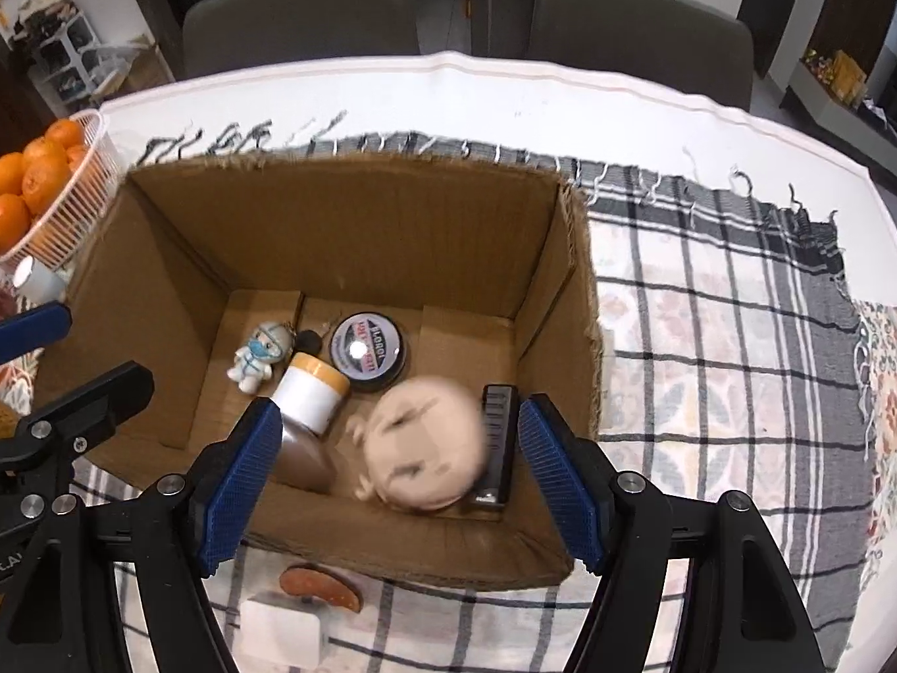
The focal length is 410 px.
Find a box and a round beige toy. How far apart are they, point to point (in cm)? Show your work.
Box: at (474, 253), depth: about 20.8 cm
Round beige toy: at (423, 434), depth: about 20.0 cm
Offset in the image plane: about 9.7 cm
Depth offset = 20.8 - 20.0 = 0.8 cm
Total distance = sqrt(offset in the image plane^2 + depth offset^2) = sqrt(9.7^2 + 0.8^2) = 9.7 cm
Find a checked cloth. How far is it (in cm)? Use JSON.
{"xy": [730, 321], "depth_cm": 25.5}
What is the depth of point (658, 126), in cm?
36.5
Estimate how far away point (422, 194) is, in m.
0.174
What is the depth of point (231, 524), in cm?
7.3
